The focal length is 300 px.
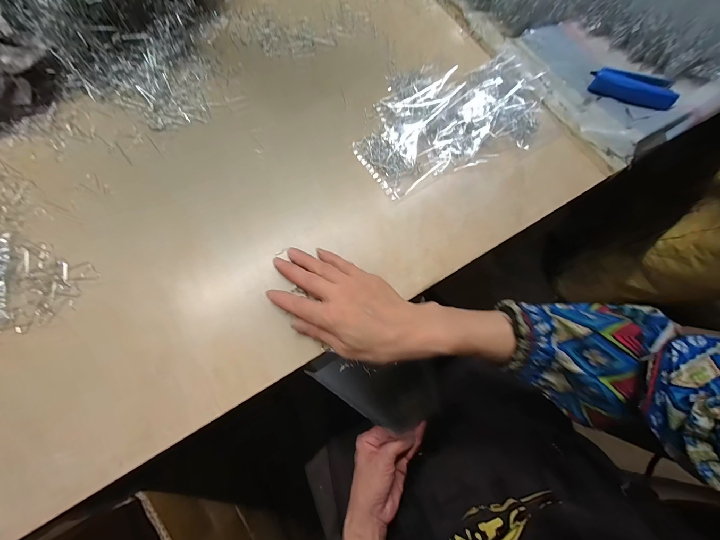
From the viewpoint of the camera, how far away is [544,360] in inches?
10.03

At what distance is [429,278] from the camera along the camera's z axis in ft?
1.083

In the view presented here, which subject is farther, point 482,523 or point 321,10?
point 321,10

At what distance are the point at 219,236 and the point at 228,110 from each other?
0.171 meters

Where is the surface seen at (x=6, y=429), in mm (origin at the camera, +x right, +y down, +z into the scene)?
(-327, 148, 281)

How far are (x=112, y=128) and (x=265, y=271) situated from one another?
0.272 metres

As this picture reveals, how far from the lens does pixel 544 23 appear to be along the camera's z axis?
1.487ft

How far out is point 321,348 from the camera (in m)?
0.304

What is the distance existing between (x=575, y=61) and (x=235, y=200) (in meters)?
0.511

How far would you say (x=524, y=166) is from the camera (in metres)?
0.378

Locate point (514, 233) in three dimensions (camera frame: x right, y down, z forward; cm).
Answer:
(17.8, -4.3, 34.8)

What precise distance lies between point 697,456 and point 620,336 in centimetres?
8.4

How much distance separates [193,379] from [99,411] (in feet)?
0.292

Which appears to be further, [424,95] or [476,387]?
[476,387]

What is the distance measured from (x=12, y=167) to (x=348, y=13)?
47.1cm

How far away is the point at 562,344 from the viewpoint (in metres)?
0.258

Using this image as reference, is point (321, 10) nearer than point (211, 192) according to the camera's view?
No

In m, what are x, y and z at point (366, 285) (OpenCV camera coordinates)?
(0.006, 0.015, 0.292)

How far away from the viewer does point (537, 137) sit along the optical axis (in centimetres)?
38.3

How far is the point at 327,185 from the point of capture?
363 millimetres

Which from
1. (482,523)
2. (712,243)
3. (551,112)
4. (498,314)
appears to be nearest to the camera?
(498,314)

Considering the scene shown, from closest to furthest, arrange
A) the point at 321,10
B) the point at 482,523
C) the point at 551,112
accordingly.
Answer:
the point at 482,523 < the point at 551,112 < the point at 321,10

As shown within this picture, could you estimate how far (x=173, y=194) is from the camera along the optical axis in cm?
35.8
